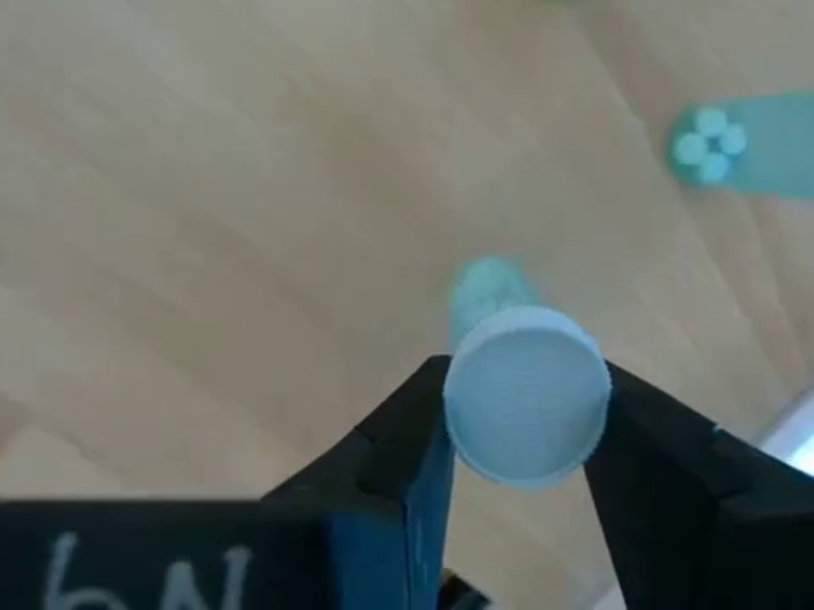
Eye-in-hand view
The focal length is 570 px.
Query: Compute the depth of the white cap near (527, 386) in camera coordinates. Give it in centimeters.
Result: 8.5 cm
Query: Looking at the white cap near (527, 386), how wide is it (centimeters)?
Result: 2.6 cm
